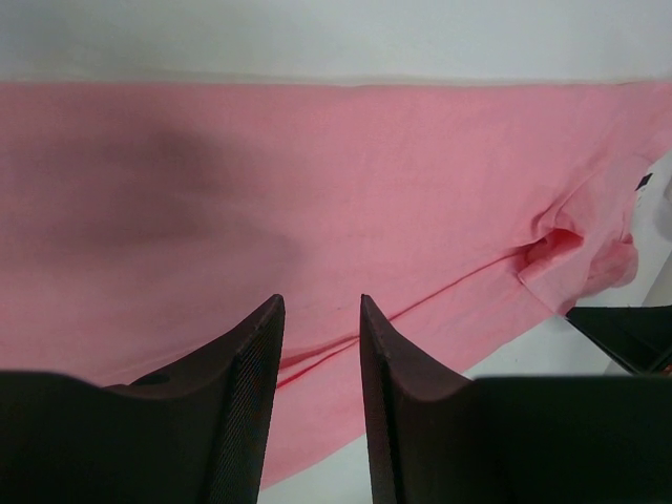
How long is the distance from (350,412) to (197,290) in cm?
14.8

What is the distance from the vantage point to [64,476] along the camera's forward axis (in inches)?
1.41

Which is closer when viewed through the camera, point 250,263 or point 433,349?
point 250,263

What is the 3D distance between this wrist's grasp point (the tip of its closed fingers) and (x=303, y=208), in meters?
0.051

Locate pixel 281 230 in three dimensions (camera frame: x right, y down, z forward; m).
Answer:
(-0.024, -0.011, 0.181)

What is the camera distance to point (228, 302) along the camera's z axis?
179mm

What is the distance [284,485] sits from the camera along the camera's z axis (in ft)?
0.856

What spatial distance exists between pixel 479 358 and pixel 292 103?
0.941ft

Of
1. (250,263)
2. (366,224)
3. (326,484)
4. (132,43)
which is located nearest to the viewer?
(132,43)

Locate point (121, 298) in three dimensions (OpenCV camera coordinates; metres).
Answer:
(-0.079, 0.016, 0.150)

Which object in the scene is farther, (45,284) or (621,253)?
(621,253)

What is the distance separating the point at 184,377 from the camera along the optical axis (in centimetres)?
7.7

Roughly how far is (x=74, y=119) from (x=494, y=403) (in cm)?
13.6

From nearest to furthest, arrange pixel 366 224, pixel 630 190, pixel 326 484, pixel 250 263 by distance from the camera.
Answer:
pixel 250 263 < pixel 366 224 < pixel 326 484 < pixel 630 190

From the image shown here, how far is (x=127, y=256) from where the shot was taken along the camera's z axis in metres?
0.145

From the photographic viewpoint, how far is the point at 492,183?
0.265 metres

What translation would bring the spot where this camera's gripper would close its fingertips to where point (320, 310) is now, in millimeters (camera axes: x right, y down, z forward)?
(-2, 12, 66)

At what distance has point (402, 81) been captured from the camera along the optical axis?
0.190 meters

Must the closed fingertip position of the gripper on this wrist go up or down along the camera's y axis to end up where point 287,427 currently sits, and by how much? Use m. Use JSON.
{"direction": "down", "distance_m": 0.082}

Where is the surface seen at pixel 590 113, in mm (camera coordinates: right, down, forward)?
(193, -108, 310)

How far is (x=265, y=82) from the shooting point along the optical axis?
151 millimetres

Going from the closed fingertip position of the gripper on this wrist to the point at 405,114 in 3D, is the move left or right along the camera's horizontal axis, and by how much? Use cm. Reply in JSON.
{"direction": "right", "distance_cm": 4.0}

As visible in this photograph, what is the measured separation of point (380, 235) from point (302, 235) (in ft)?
0.164

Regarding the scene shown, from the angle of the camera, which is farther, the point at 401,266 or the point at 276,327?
the point at 401,266

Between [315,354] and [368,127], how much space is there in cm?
12.1

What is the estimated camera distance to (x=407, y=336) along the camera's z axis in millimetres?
273

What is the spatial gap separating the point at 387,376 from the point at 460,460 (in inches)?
1.64
